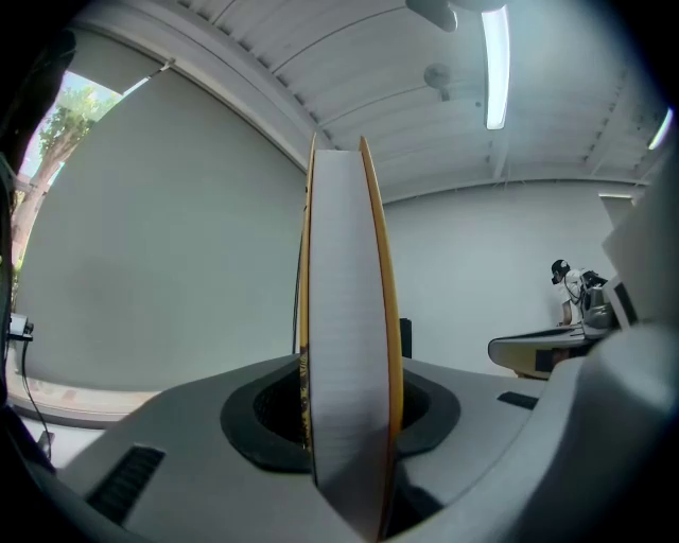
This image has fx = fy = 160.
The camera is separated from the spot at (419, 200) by 2.06 meters.
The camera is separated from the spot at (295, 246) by 1.38 meters.
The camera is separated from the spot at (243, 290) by 0.93 meters.
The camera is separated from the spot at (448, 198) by 1.85 meters.
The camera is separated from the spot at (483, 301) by 1.43 meters.
